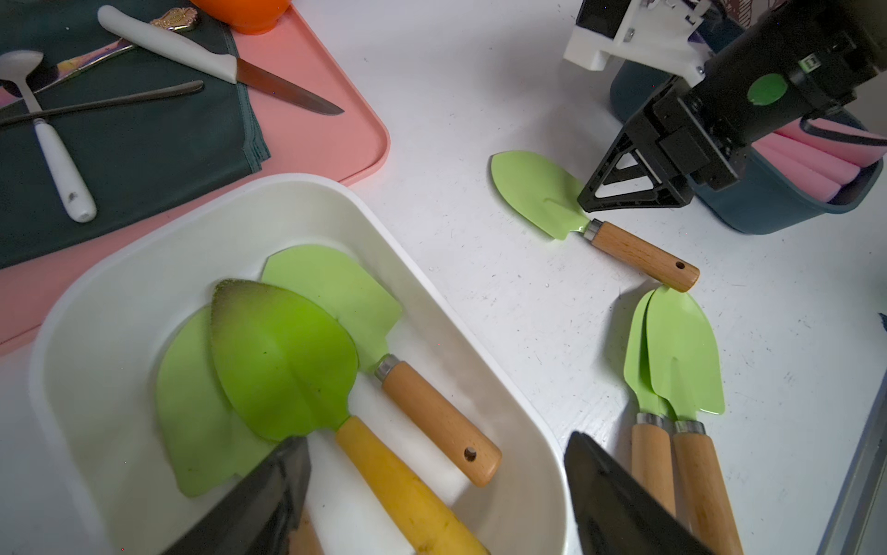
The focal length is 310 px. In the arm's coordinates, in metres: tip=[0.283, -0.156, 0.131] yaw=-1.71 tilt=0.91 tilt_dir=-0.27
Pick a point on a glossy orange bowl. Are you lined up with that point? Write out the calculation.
Glossy orange bowl: pixel (254, 24)
Going straight down, the gripper lands at: (409, 435)
Error right in the picture ≈ -0.155 m
Error up in the picture ≈ 0.324 m
Picture right, in the arm's axes = (cos(yaw), sin(yaw)) = (cos(-1.71), sin(-1.71)) = (-0.139, -0.990)
Picture up, in the arm's axes = (-sin(yaw), cos(yaw)) = (0.990, -0.139)
Move = error right * picture right + error up * picture up = -0.155 * (-0.139, -0.990) + 0.324 * (0.990, -0.139) = (0.342, 0.108) m
New position = tip + move = (0.283, -0.156) + (0.342, 0.108) = (0.625, -0.048) m
Distance to move = sqrt(0.342^2 + 0.108^2) = 0.359 m
Lined up (within 0.02 m)? 0.359 >= 0.02, so no
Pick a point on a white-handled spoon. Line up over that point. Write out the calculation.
White-handled spoon: pixel (75, 193)
Going straight down, the gripper lands at: (409, 435)
Error right in the picture ≈ -0.228 m
Error up in the picture ≈ 0.139 m
Picture right, in the arm's axes = (cos(yaw), sin(yaw)) = (cos(-1.71), sin(-1.71)) = (-0.139, -0.990)
Picture up, in the arm's axes = (-sin(yaw), cos(yaw)) = (0.990, -0.139)
Move = error right * picture right + error up * picture up = -0.228 * (-0.139, -0.990) + 0.139 * (0.990, -0.139) = (0.169, 0.206) m
New position = tip + move = (0.283, -0.156) + (0.169, 0.206) = (0.452, 0.050) m
Distance to move = sqrt(0.169^2 + 0.206^2) = 0.266 m
Lined up to begin with (within 0.02 m)? 0.266 >= 0.02, so no
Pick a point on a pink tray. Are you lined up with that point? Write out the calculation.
Pink tray: pixel (337, 147)
Going straight down, the gripper lands at: (409, 435)
Error right in the picture ≈ -0.069 m
Error up in the picture ≈ 0.214 m
Picture right, in the arm's axes = (cos(yaw), sin(yaw)) = (cos(-1.71), sin(-1.71)) = (-0.139, -0.990)
Picture up, in the arm's axes = (-sin(yaw), cos(yaw)) = (0.990, -0.139)
Move = error right * picture right + error up * picture up = -0.069 * (-0.139, -0.990) + 0.214 * (0.990, -0.139) = (0.221, 0.039) m
New position = tip + move = (0.283, -0.156) + (0.221, 0.039) = (0.504, -0.117) m
Distance to move = sqrt(0.221^2 + 0.039^2) = 0.224 m
Lined up (within 0.02 m)? 0.224 >= 0.02, so no
